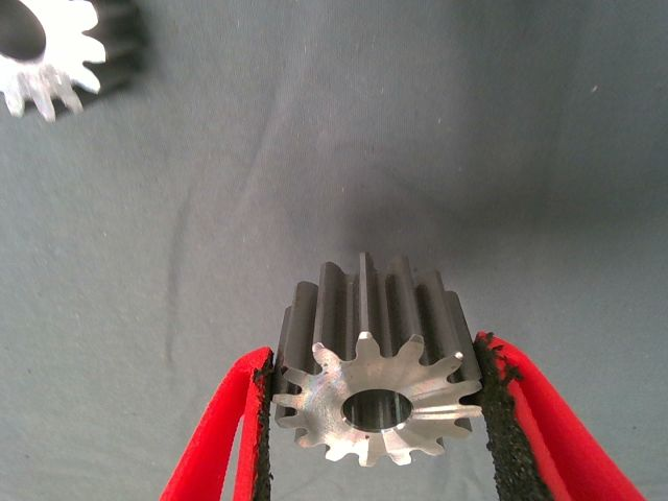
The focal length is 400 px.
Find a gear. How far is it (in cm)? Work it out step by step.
Pixel: (367, 399)
Edges: (377, 273), (377, 460)
Size in pixels = 460 - 273 = 187 px
Actual size ≈ 4.6 cm
Depth = focal length * actual size / size in pixels = 400 * 4.6 / 187 = 9.8 cm
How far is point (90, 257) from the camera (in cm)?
15.3
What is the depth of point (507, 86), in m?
0.129
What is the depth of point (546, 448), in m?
0.065
